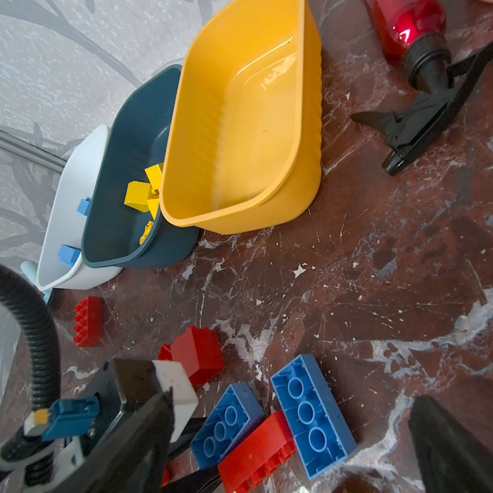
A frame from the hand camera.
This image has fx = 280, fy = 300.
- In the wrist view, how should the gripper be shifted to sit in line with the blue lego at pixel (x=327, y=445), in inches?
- Right 1.1 inches, then down 3.9 inches
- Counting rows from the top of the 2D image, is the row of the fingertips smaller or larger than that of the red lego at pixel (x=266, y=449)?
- Smaller
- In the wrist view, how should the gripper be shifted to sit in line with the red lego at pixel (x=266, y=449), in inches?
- Left 0.5 inches, then down 4.3 inches
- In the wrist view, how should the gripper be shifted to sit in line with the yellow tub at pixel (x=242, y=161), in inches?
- Left 1.9 inches, then up 1.0 inches
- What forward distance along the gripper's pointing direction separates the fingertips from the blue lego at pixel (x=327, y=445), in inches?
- 1.7 inches
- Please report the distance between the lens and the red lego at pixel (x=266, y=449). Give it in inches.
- 7.4 inches
